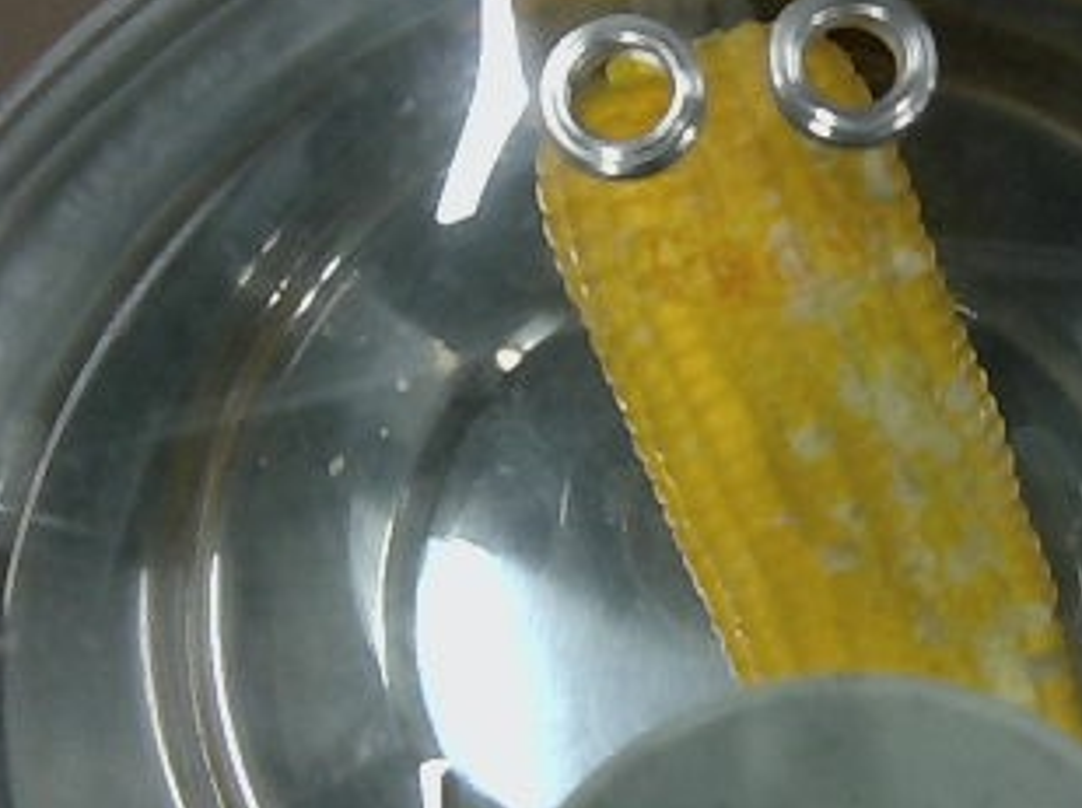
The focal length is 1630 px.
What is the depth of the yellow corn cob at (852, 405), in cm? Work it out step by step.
Real size ~ 4.9 cm
Endpoints: (655, 488), (972, 356)
Apparent size = sqrt((972 - 655)**2 + (488 - 356)**2) = 343 px
Distance = focal length * real size / apparent size = 1630 * 4.9 / 343 = 23.3 cm
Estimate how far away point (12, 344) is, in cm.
19.3
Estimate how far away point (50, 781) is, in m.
0.22
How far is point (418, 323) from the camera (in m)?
0.26
